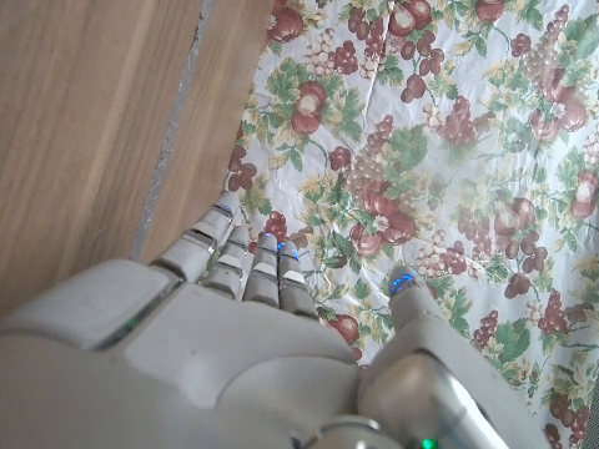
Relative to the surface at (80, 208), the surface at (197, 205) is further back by 22.6 centimetres.
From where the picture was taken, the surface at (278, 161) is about 52.7 centimetres away.
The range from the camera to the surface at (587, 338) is 54.8 centimetres.
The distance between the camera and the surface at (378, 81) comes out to 54.1 centimetres.
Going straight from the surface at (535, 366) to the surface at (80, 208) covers 77.4 centimetres.
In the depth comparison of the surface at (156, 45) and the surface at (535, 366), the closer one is the surface at (156, 45).
